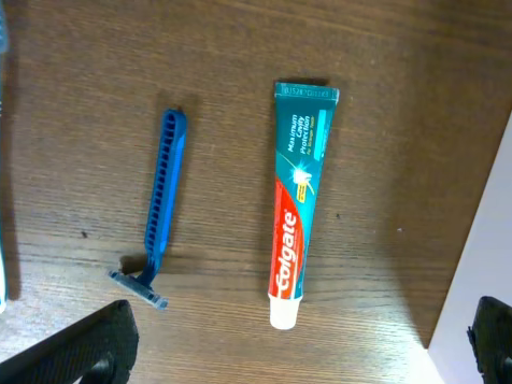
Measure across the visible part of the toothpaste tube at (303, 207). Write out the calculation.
True size ~ 12.5 cm
Edges: (300, 300), (307, 85)
Size in the image = sqrt((307 - 300)**2 + (300 - 85)**2) = 215 px
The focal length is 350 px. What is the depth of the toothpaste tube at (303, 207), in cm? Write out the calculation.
Depth = focal length * true size / size in the image = 350 * 12.5 / 215 = 20.3 cm
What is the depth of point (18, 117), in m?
0.19
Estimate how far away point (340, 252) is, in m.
0.23
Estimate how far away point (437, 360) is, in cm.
23.7
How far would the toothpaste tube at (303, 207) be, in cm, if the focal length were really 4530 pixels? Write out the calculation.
Depth = focal length * true size / size in the image = 4530 * 12.5 / 215 = 263.4 cm
